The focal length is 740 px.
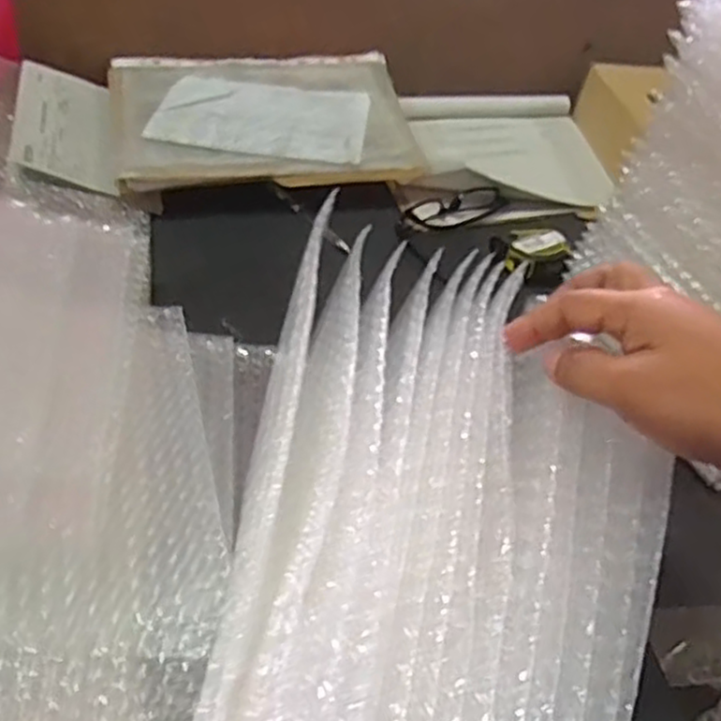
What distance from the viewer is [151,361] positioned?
51.9cm

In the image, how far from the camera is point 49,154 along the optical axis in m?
0.678

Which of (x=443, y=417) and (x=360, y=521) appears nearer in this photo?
(x=360, y=521)

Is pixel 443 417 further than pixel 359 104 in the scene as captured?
No

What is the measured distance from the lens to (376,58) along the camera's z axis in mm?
866

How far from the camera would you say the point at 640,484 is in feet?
1.015

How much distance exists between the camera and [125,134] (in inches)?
28.72

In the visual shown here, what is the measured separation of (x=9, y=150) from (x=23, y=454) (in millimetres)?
380

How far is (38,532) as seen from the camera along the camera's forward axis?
39.0 centimetres

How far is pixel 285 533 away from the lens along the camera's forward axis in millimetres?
244

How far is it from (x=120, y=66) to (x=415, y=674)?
0.776m

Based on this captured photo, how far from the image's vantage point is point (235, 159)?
71.5 cm

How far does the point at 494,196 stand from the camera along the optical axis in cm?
75.6

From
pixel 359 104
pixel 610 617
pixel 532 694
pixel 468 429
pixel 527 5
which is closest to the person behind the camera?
pixel 532 694

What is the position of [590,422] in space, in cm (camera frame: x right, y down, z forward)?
(9.9, 2.7, 31.9)

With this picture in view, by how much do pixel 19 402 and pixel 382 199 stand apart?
45.4 centimetres

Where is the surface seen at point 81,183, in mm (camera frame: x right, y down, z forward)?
(-256, -163, 683)

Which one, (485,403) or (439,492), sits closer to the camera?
(439,492)

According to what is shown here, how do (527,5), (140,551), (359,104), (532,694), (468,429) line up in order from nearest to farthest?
(532,694) → (468,429) → (140,551) → (359,104) → (527,5)

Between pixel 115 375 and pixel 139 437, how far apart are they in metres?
0.051

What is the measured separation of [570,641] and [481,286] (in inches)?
7.01

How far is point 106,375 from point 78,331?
0.132ft

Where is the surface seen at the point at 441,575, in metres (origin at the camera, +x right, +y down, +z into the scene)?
(0.028, 0.073, 0.253)
